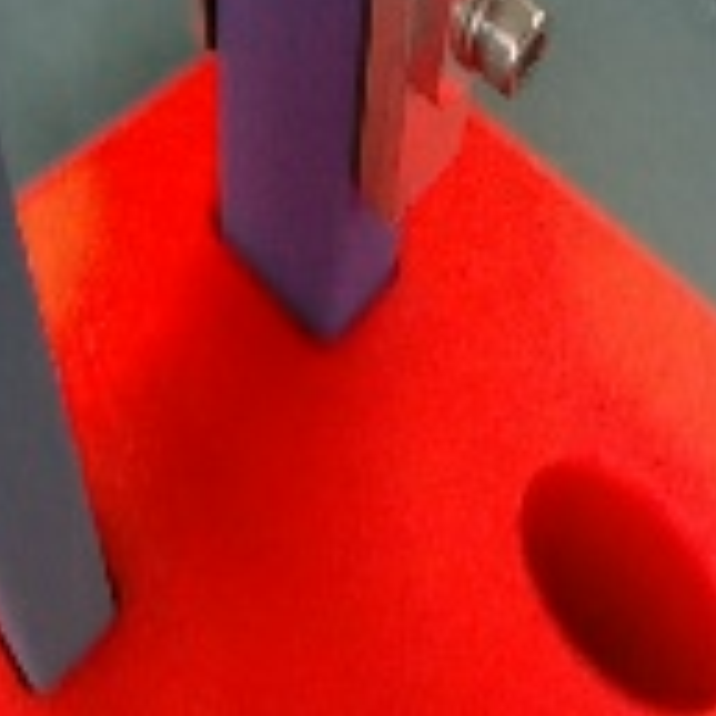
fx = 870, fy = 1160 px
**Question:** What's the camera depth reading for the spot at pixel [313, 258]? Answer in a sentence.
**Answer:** From the viewpoint of this photo, the spot at pixel [313, 258] is 0.167 m away.

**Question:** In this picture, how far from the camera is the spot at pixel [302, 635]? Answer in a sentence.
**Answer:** Judging by eye, the spot at pixel [302, 635] is 0.142 m from the camera.

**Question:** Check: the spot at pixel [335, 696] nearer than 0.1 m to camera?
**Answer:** Nope.

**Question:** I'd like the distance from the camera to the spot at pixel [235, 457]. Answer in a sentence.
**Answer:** Looking through the camera, the spot at pixel [235, 457] is about 0.154 m away.

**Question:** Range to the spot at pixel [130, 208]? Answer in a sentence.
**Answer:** From where the picture was taken, the spot at pixel [130, 208] is about 0.176 m away.

